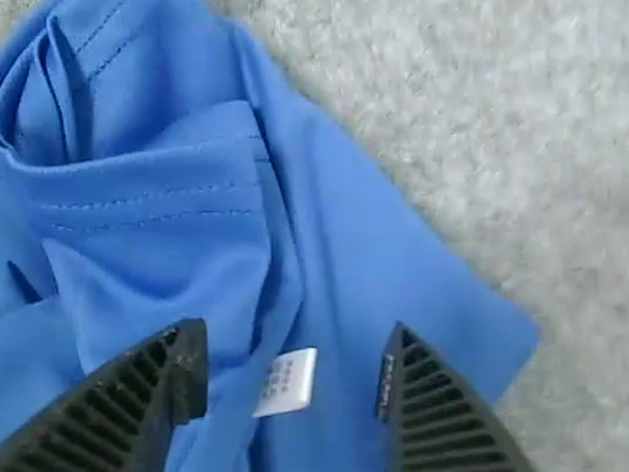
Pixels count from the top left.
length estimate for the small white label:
2 centimetres
